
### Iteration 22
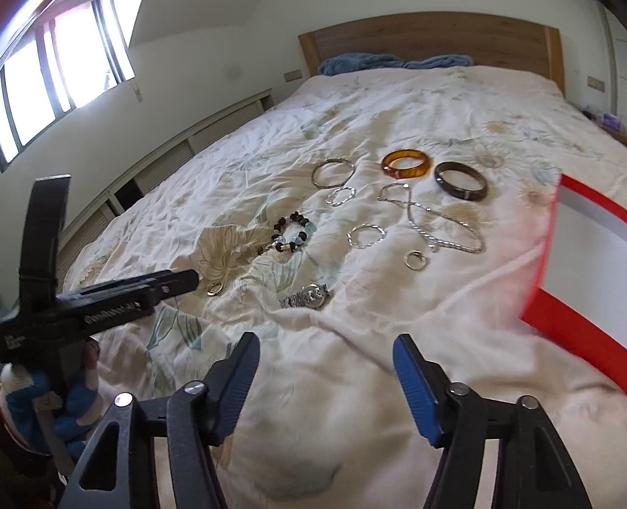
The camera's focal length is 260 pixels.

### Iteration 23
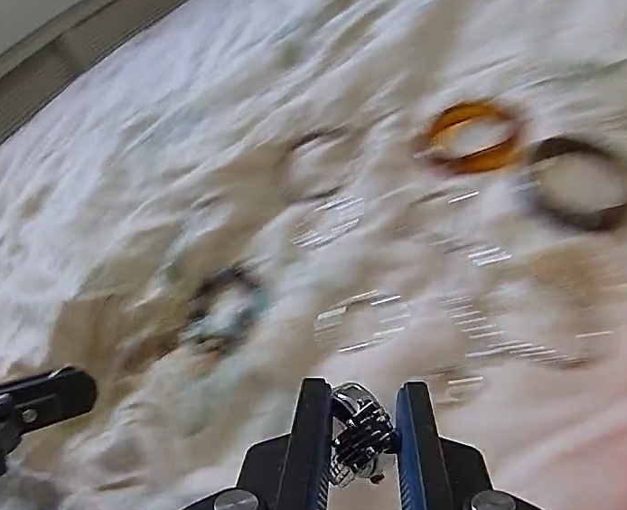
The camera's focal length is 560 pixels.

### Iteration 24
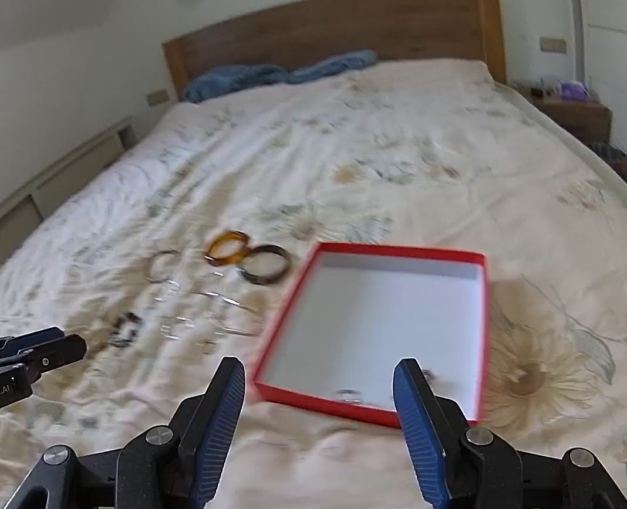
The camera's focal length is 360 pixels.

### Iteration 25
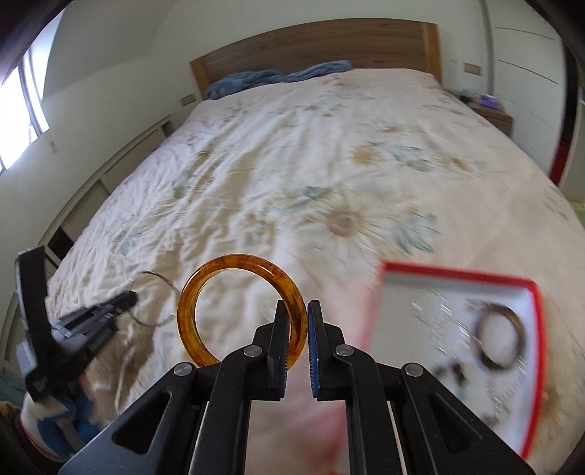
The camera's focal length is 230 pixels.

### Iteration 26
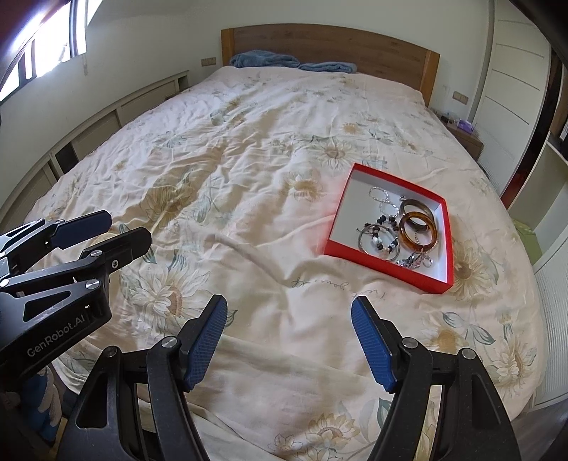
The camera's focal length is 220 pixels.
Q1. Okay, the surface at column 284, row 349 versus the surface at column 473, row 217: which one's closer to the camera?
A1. The surface at column 284, row 349

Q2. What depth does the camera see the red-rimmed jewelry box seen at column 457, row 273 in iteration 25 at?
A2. 181 mm

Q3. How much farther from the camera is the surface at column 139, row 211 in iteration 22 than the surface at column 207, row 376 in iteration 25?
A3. 577 mm

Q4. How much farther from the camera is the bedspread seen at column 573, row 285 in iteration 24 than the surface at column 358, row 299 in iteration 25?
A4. 107 mm

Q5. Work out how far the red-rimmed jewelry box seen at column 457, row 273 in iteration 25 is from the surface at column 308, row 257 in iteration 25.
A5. 172 mm

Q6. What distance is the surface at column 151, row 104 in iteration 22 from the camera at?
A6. 1110 mm

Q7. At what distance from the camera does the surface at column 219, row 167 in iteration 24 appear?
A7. 910 mm

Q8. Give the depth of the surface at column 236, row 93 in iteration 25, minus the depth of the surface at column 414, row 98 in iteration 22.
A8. 409 mm

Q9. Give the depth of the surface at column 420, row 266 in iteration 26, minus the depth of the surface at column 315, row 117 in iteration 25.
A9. -324 mm

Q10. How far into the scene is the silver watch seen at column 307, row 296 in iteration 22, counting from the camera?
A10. 229 mm

